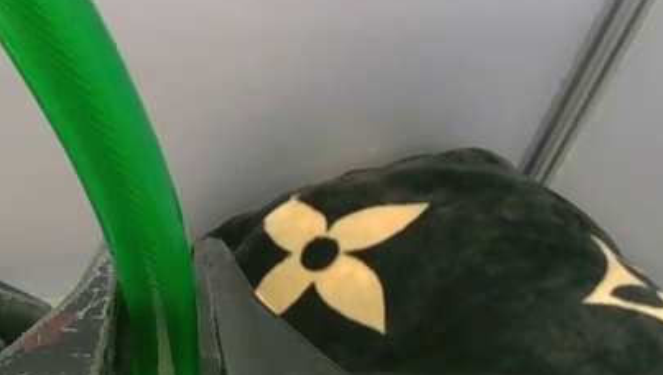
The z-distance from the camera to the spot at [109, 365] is 0.080 m.
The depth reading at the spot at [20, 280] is 0.702 m.
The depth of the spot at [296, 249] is 0.618 m.
